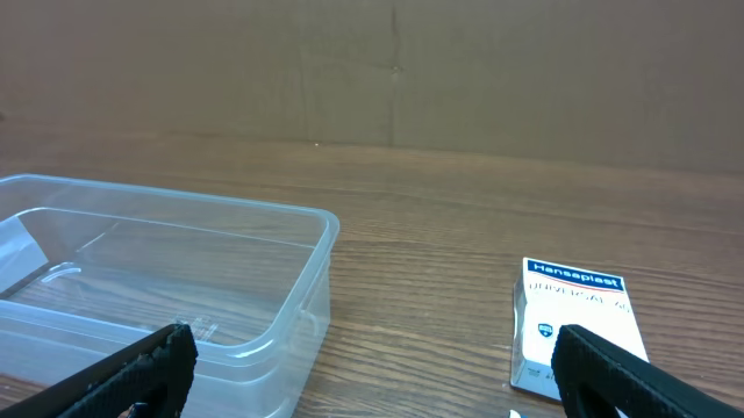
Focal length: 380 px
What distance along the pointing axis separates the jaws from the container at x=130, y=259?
23.4 cm ahead.

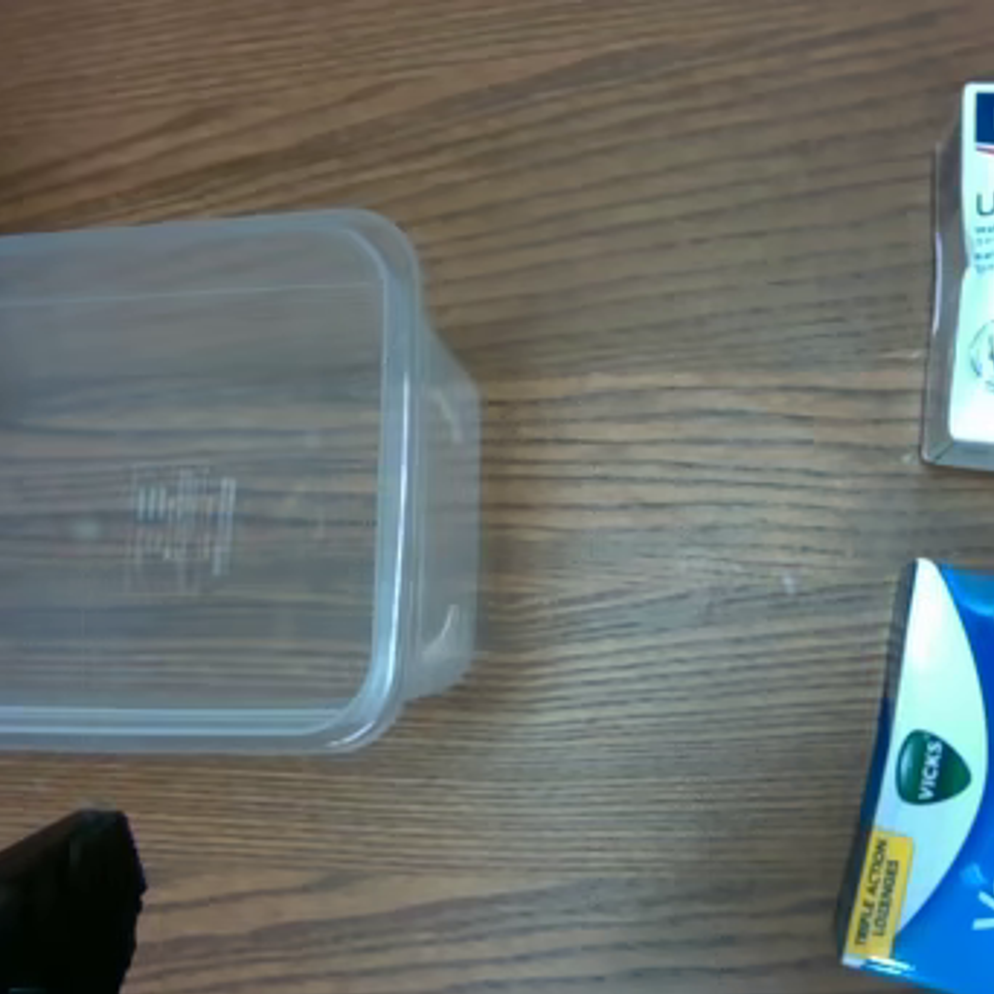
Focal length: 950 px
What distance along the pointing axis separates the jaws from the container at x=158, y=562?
22.9 cm ahead.

